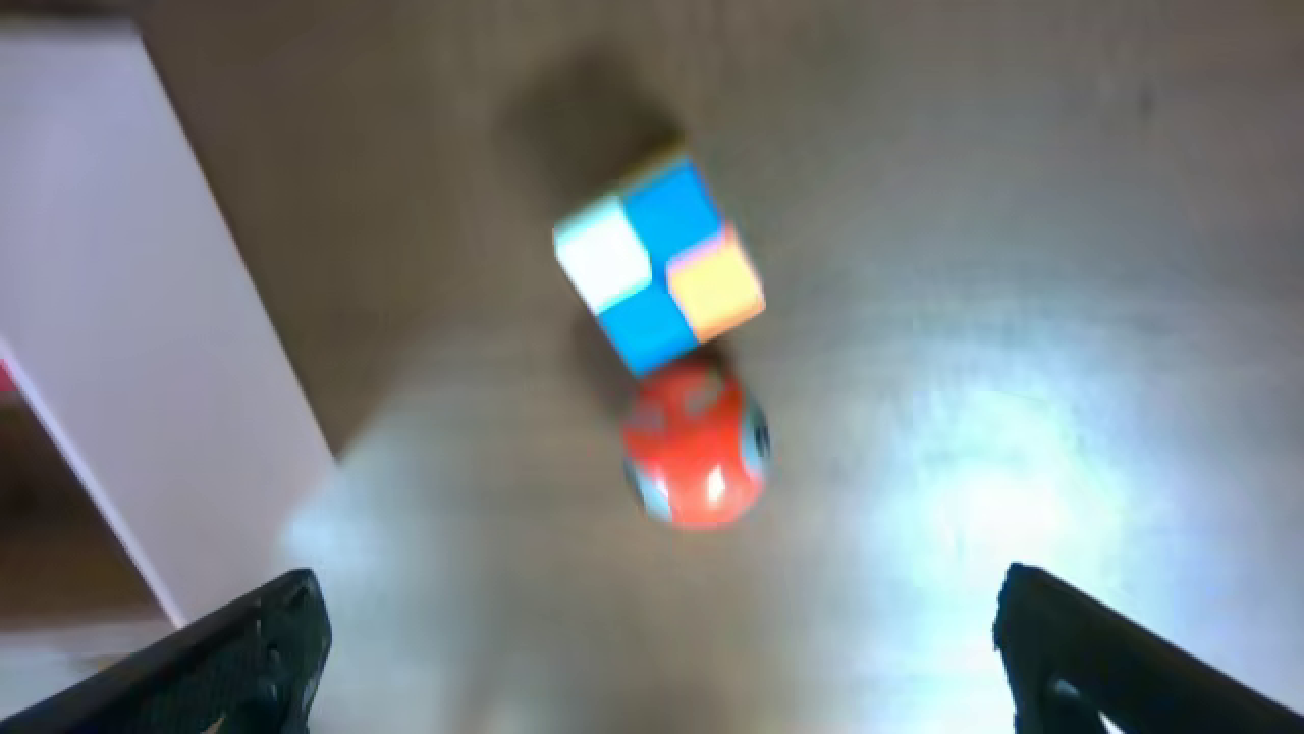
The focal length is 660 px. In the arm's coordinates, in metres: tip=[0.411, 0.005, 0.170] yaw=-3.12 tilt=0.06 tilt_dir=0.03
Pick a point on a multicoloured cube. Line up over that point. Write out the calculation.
Multicoloured cube: pixel (657, 261)
Where the gripper would land: (671, 308)
Gap right in the picture ≈ -0.005 m
Gap up in the picture ≈ 0.015 m
Picture right, in the arm's axes = (cos(yaw), sin(yaw)) = (cos(-3.12), sin(-3.12)) = (-1.000, -0.022)
Picture up, in the arm's axes = (-sin(yaw), cos(yaw)) = (0.022, -1.000)
Move = gap right * picture right + gap up * picture up = -0.005 * (-1.000, -0.022) + 0.015 * (0.022, -1.000) = (0.005, -0.015) m
New position = tip + move = (0.411, 0.005) + (0.005, -0.015) = (0.416, -0.010) m
Distance to move = sqrt(0.005^2 + (-0.015)^2) = 0.016 m
Lined up before moving (within 0.02 m)? 0.016 < 0.02, so yes
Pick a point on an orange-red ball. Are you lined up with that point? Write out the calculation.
Orange-red ball: pixel (693, 449)
Where the gripper would land: (671, 308)
Gap right in the picture ≈ 0.009 m
Gap up in the picture ≈ -0.051 m
Picture right, in the arm's axes = (cos(yaw), sin(yaw)) = (cos(-3.12), sin(-3.12)) = (-1.000, -0.022)
Picture up, in the arm's axes = (-sin(yaw), cos(yaw)) = (0.022, -1.000)
Move = gap right * picture right + gap up * picture up = 0.009 * (-1.000, -0.022) + (-0.051) * (0.022, -1.000) = (-0.010, 0.051) m
New position = tip + move = (0.411, 0.005) + (-0.010, 0.051) = (0.401, 0.056) m
Distance to move = sqrt((-0.010)^2 + 0.051^2) = 0.052 m
Lined up (within 0.02 m)? 0.052 >= 0.02, so no
